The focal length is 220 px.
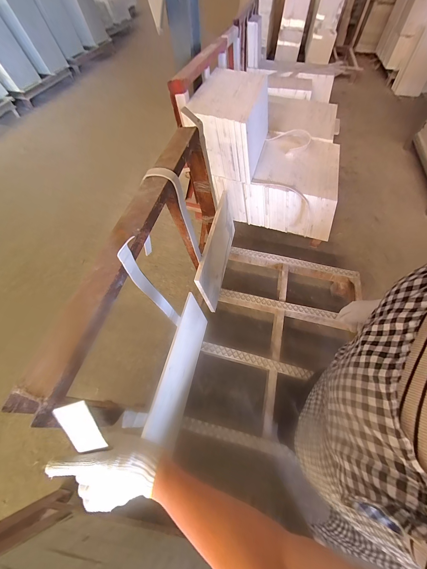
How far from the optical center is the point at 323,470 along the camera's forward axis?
1.368 ft

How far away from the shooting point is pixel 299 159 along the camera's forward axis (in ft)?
4.333

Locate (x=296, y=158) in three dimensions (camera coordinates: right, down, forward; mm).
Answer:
(508, -772, 1326)

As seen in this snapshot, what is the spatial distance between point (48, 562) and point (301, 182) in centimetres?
167.1

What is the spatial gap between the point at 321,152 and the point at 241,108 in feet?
1.840

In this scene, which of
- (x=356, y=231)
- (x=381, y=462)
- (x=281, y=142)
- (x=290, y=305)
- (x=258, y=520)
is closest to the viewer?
(x=381, y=462)

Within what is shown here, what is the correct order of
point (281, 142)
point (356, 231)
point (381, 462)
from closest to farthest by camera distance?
point (381, 462), point (281, 142), point (356, 231)

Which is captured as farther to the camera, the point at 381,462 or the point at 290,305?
the point at 290,305

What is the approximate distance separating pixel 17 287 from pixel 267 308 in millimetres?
1522

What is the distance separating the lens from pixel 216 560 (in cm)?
25.0

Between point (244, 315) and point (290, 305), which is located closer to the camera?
point (290, 305)

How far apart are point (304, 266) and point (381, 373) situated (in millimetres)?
1180

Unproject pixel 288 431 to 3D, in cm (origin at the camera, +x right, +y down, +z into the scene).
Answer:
(34.6, 67.5, 99.6)

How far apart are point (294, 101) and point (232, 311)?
1.822 m

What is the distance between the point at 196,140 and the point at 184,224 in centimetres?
33.1

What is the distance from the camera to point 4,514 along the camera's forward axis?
0.846 m

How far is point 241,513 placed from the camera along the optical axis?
11.03 inches

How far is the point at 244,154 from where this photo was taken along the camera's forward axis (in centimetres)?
106.8

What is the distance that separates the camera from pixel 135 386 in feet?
3.709

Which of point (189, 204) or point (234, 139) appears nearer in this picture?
point (234, 139)

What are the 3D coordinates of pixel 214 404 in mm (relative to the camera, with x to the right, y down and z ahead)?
(4, 575, 1037)

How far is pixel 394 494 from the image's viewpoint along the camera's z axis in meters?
0.148

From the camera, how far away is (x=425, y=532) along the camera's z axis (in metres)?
0.125
